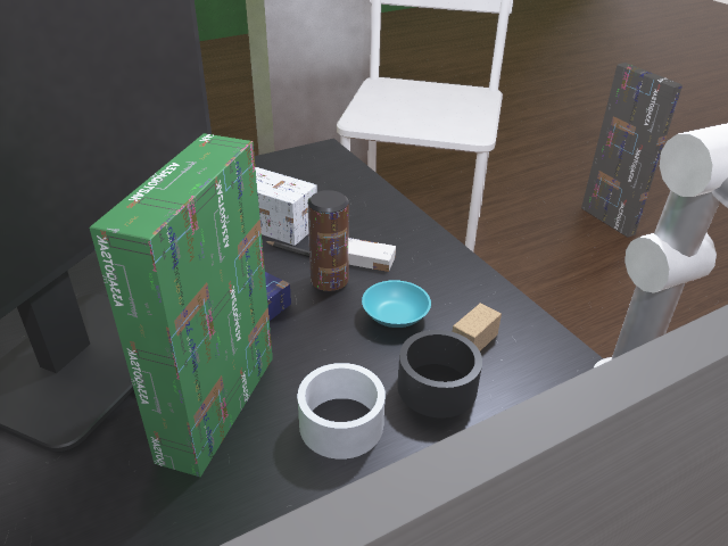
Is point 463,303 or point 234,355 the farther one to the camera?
point 463,303

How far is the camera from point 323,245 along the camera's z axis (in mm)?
849

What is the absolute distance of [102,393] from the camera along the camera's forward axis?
0.73 m

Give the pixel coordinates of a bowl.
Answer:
(396,303)

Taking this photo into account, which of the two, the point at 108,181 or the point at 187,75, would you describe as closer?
the point at 108,181

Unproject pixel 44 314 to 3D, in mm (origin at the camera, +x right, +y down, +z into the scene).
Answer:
(-348, 45, 713)

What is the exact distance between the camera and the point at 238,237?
631 mm

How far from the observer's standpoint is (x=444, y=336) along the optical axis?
0.76m

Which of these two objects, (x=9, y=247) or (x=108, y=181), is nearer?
(x=9, y=247)

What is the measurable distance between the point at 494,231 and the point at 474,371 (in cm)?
157.3

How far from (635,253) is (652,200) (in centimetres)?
197.7

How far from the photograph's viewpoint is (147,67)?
0.75 metres

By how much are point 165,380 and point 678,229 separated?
0.48 m

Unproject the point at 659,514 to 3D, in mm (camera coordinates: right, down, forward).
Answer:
(146, 119, 323)

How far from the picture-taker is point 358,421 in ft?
2.15

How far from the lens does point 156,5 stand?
28.96 inches

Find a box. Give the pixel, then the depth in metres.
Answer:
(371, 254), 0.938 metres

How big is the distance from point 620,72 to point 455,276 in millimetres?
1448

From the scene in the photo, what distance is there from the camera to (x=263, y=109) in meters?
2.14
